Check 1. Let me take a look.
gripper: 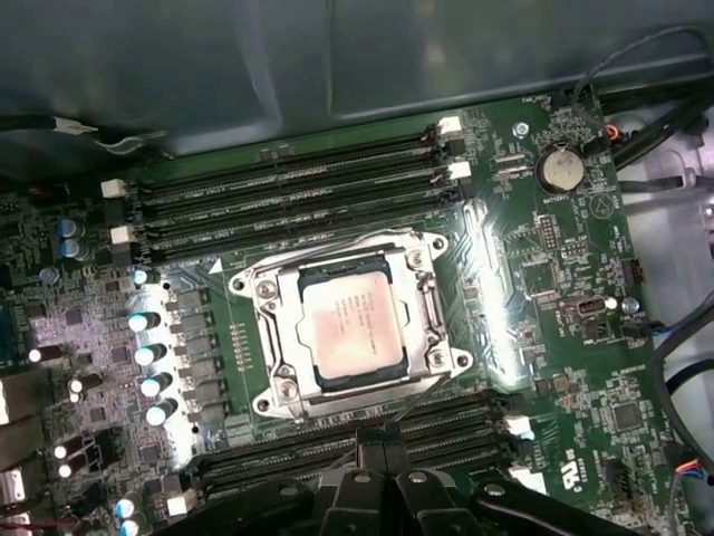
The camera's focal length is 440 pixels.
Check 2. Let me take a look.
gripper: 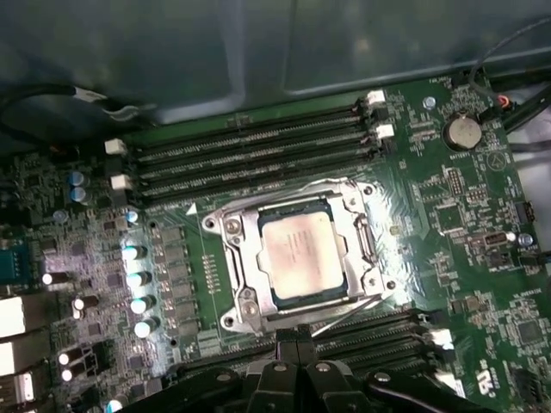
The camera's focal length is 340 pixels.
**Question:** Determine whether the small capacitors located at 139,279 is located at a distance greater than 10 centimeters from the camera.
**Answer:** Yes.

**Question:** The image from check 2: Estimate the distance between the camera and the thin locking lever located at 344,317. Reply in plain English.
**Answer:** Depth: 19.0 centimeters.

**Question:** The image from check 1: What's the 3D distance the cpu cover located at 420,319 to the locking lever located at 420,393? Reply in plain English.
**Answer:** 3.5 centimeters or so.

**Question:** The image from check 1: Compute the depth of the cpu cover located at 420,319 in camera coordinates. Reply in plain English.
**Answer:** Roughly 20.1 centimeters.

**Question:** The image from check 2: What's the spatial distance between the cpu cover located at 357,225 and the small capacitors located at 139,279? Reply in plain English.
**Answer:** That's roughly 12.3 centimeters.

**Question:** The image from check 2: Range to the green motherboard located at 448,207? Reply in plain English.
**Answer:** Estimated at 20.4 centimeters.

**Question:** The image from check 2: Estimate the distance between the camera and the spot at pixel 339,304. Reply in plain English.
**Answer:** 19.0 centimeters from the camera.

